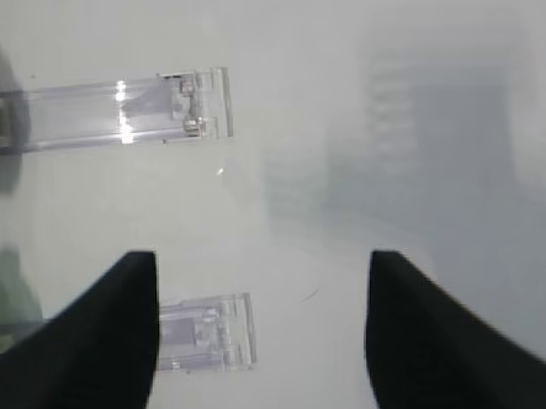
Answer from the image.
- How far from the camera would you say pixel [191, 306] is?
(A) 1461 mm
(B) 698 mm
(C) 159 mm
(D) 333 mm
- D
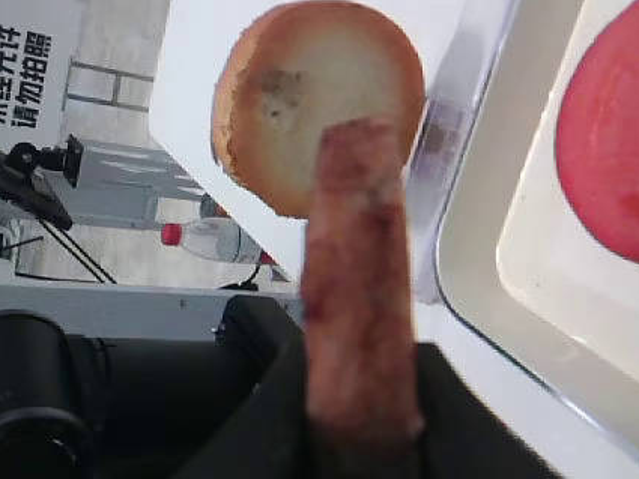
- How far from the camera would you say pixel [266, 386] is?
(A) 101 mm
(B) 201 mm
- A
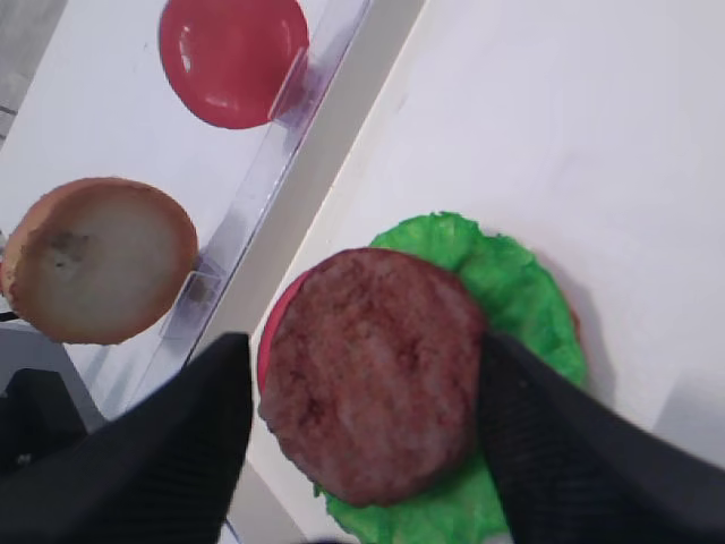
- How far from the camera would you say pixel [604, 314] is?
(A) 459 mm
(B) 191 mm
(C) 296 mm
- B
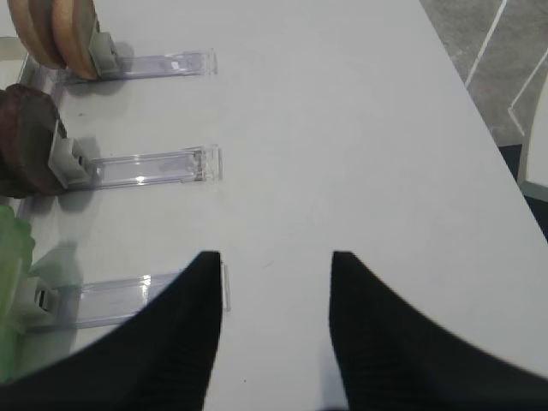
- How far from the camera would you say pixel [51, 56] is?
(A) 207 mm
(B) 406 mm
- B
